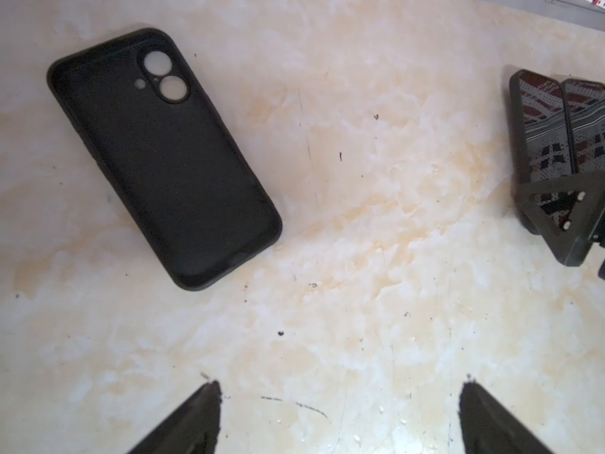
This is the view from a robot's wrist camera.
To extend this photo's scene beyond the slim phone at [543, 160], continuing away from the gripper, should I add canvas on the right or left edge?

right

To tow the black phone case at [162, 146] further from the centre of the photo, which side of it should the rope be tied to, left or right?

left

